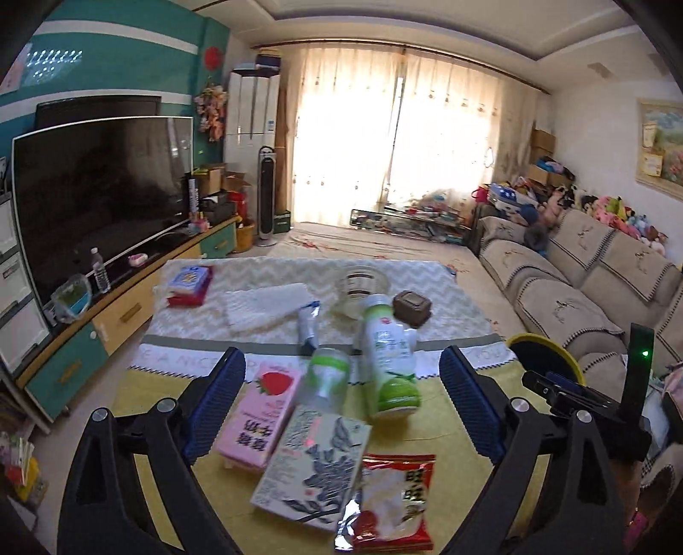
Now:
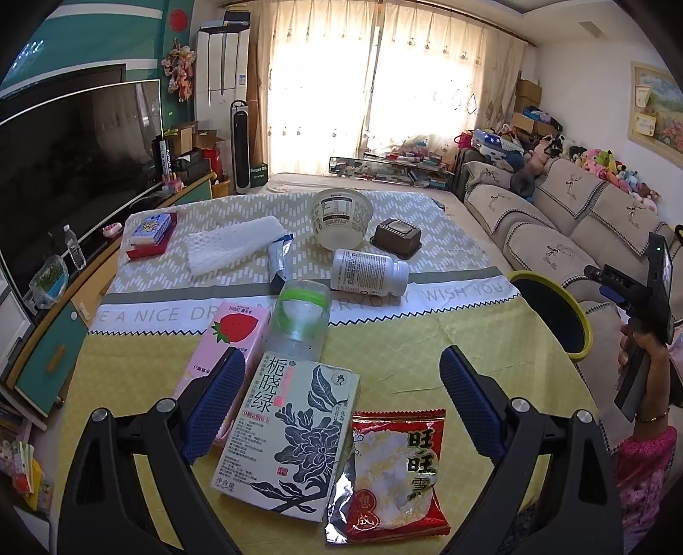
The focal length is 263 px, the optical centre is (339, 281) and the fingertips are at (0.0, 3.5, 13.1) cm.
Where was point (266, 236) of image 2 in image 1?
[297, 302]
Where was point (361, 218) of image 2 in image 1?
[380, 292]
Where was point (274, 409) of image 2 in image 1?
[304, 448]
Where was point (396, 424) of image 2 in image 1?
[397, 464]
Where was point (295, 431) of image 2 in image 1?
[320, 464]
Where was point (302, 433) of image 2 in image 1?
[325, 466]
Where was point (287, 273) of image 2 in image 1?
[315, 339]
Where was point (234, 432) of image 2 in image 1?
[272, 463]
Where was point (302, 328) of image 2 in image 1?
[327, 388]
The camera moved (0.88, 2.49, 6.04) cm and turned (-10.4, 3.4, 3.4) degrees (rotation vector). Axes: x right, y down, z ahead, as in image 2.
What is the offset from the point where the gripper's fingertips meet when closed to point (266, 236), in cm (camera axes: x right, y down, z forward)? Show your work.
Same point in image 1: (297, 302)
Lens distortion: too large to triangulate
Estimated depth ≈ 34.7 cm
Right of the camera ≈ -10.0 cm
Down from the camera ≈ -6.1 cm
From the fingertips = (right, down, depth) - fingertips = (-10.0, -6.1, 34.7) - (0.0, 3.5, 13.1) = (-10.0, -9.6, 21.6) cm
Between the fingers? no
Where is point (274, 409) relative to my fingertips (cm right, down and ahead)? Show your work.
Same point in image 1: (304, 448)
Lens distortion: too large to triangulate
Estimated depth ≈ 15.8 cm
Right of the camera ≈ -4.4 cm
Down from the camera ≈ 8.6 cm
From the fingertips = (right, down, depth) - fingertips = (-4.4, 8.6, 15.8) - (0.0, 3.5, 13.1) = (-4.4, 5.1, 2.7) cm
Between the fingers? no
